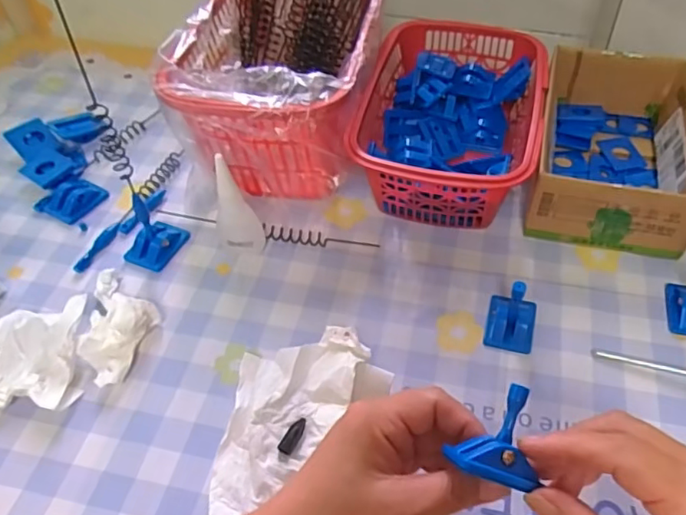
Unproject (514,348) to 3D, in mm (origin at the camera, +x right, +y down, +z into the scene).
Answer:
(123, 65, 398)

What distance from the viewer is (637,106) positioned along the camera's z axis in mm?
524

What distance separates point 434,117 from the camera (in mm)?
527

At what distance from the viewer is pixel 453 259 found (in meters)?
0.46

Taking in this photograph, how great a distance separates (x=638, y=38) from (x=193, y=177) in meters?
0.43

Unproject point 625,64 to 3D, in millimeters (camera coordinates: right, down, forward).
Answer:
(261, -179, 506)

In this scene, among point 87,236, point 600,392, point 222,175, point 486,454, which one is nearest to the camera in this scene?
point 486,454

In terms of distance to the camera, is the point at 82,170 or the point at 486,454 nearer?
the point at 486,454

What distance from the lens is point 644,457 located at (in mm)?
225

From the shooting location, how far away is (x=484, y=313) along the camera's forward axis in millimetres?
418

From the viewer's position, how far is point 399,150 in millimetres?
504

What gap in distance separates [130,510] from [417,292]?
23.9 cm

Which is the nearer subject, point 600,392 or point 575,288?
point 600,392

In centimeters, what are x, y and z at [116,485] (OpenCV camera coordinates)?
(-13.8, 14.0, 36.3)

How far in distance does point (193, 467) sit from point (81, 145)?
0.35 m

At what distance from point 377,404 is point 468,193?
0.20m

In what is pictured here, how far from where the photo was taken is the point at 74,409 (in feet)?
1.29

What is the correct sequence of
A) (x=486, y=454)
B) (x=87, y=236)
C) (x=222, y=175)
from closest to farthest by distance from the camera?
(x=486, y=454)
(x=222, y=175)
(x=87, y=236)

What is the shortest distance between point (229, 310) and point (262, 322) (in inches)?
1.12

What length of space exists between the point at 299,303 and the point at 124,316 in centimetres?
12.1

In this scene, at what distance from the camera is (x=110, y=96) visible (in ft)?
2.03

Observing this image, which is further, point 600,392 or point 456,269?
point 456,269

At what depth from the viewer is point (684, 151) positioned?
0.44 metres
